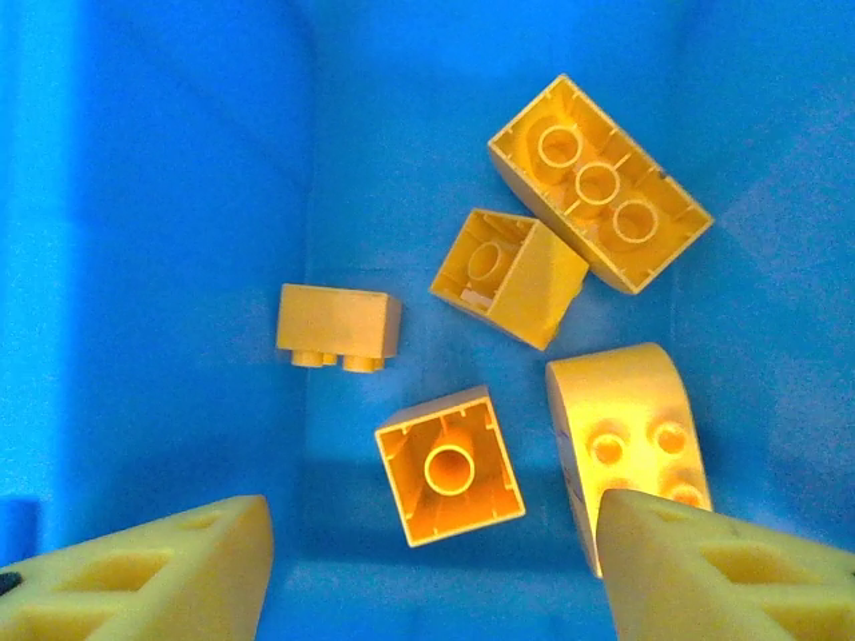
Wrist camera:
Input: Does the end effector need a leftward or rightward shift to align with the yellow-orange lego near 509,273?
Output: The yellow-orange lego near 509,273? right.
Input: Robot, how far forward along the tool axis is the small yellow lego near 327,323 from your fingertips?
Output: That'd be 6.8cm.
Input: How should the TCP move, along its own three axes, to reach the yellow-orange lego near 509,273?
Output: You'd move 2.2cm right, 2.0cm up and 7.2cm forward.
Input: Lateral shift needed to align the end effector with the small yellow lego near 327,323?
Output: My estimate is 3.0cm left.
